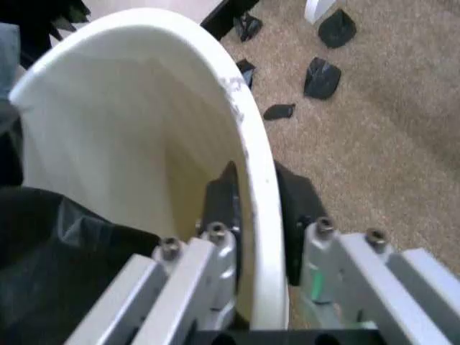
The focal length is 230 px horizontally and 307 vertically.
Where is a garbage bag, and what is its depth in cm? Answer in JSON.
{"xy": [323, 75], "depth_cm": 39.7}
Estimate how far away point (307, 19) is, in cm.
44.5
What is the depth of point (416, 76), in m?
0.34
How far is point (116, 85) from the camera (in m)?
0.17
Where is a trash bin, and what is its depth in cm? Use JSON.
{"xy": [138, 109], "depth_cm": 17.4}
